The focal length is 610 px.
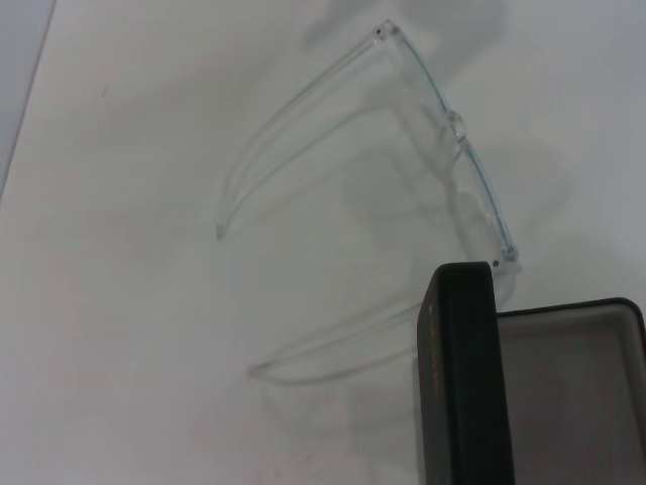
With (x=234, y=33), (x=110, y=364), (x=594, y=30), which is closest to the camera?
(x=594, y=30)

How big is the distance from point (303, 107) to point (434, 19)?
0.293 ft

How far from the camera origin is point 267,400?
0.306 metres

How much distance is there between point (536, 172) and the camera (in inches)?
11.52

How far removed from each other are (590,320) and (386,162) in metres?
0.129

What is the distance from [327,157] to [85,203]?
0.174 m

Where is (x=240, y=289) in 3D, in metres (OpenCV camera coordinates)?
(-0.041, 0.024, 0.336)

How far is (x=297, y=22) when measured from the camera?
0.398 m

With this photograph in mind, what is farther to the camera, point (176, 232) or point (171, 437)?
point (176, 232)

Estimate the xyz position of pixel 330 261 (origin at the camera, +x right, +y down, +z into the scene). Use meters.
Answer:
(0.008, 0.008, 0.320)

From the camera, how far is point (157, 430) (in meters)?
0.325

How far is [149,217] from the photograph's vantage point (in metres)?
0.384

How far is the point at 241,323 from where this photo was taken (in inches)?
12.91

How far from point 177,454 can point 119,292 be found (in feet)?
0.349

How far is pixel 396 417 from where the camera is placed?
0.278m

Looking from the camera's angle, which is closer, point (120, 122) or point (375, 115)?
point (375, 115)

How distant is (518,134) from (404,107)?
0.065 meters

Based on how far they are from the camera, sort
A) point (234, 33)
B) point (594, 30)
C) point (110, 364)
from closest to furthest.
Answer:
point (594, 30) < point (110, 364) < point (234, 33)

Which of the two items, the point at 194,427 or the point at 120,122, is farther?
the point at 120,122

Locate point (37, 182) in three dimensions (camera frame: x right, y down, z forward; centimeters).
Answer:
(-19.7, -4.5, 44.0)

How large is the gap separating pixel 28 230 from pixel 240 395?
0.212 metres

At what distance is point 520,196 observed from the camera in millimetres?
291

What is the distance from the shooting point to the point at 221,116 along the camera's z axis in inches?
15.44
